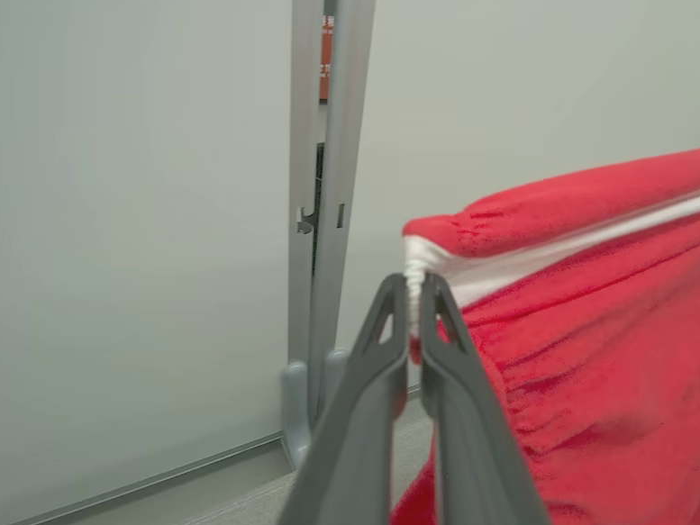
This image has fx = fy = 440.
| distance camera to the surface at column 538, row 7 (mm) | 481 |
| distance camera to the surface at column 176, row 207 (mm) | 468 |
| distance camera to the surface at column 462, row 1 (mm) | 446 |
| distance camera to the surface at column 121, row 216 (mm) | 453 |
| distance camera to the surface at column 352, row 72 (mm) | 452 |
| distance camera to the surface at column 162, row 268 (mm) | 502 |
